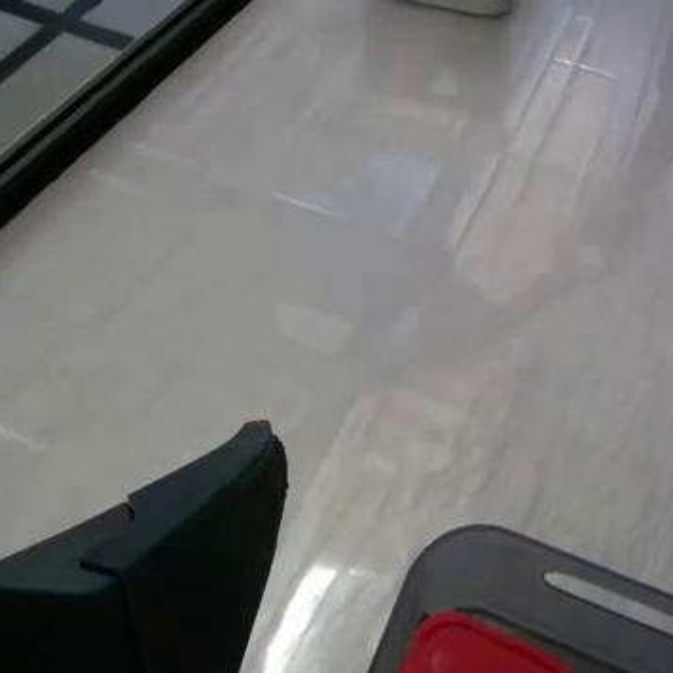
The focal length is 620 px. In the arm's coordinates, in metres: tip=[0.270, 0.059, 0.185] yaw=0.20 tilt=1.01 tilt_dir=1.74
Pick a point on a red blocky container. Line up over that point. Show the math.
Red blocky container: at (469, 651)
Spot straight below the gripper: (447, 608)
Gap right in the picture ≈ 0.006 m
Gap up in the picture ≈ -0.011 m
Picture right, in the arm's axes = (cos(yaw), sin(yaw)) = (cos(0.20), sin(0.20)) = (0.980, 0.199)
Picture up, in the arm's axes = (-sin(yaw), cos(yaw)) = (-0.199, 0.980)
Move = gap right × picture right + gap up × picture up = 0.006 × (0.980, 0.199) + (-0.011) × (-0.199, 0.980) = (0.008, -0.010) m
New position = tip + move = (0.270, 0.059) + (0.008, -0.010) = (0.278, 0.049) m
Length of the move = √(0.008² + (-0.010)²) = 0.013 m
Lined up before moving (within 0.02 m)? 0.013 < 0.02, so yes
